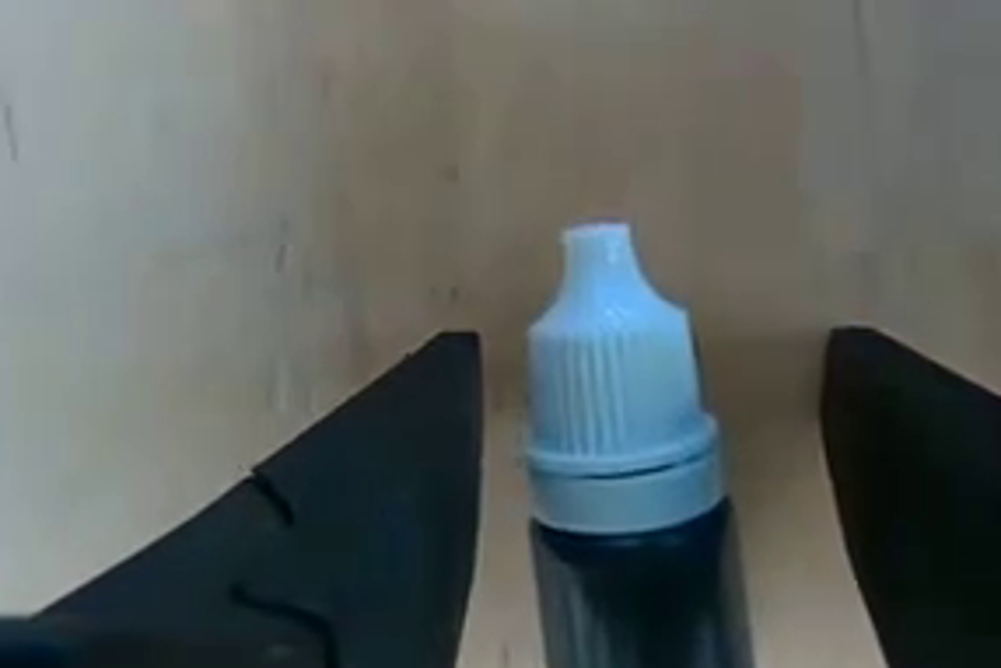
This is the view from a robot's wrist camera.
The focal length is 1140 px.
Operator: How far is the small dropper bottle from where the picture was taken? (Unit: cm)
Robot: 9.4 centimeters
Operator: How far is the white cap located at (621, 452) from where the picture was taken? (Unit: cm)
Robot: 9.4 centimeters
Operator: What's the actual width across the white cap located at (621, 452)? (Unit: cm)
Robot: 1.4 centimeters
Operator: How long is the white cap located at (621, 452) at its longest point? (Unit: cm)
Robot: 2.6 centimeters
